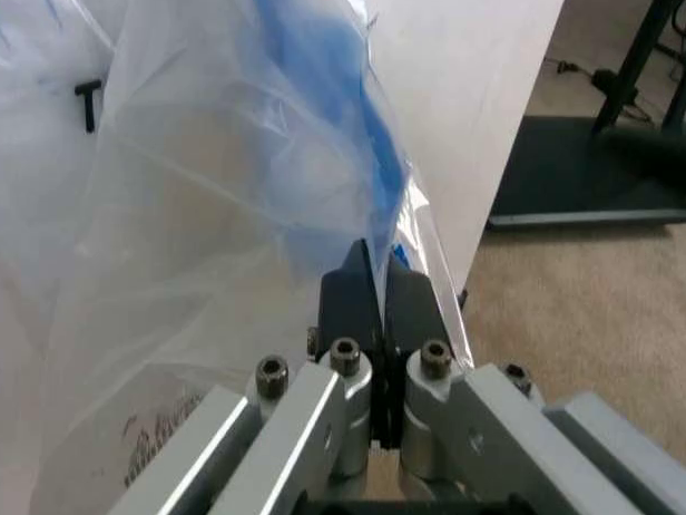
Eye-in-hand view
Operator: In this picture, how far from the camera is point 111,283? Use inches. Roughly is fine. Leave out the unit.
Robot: 10
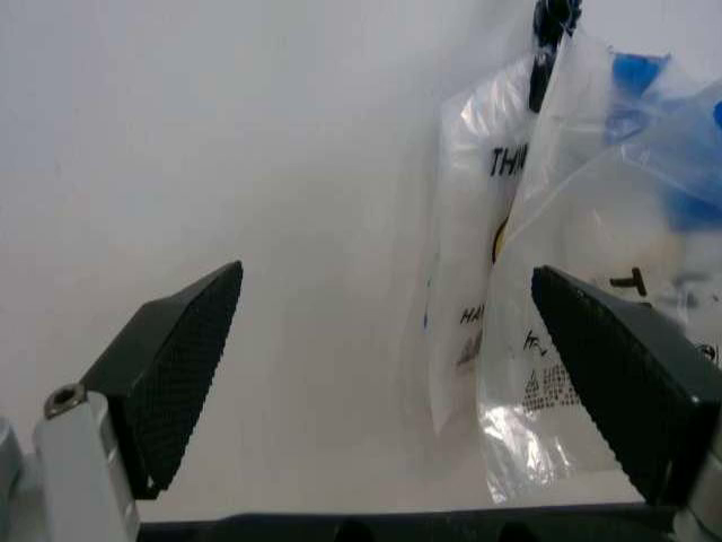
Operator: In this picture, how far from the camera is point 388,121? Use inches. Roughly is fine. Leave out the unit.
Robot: 18
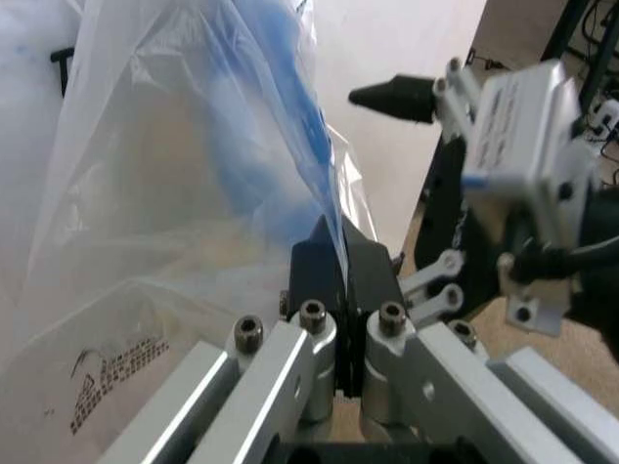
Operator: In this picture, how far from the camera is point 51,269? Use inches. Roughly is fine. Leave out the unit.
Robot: 9
